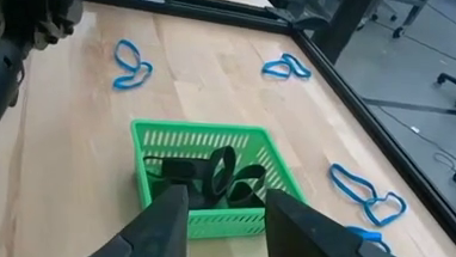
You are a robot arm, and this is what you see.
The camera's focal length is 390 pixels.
[INFO] the green basket at pixel [162, 138] left-right offset: 42 mm to the left
[INFO] the green basket at pixel [162, 138] depth (from camera): 391 mm
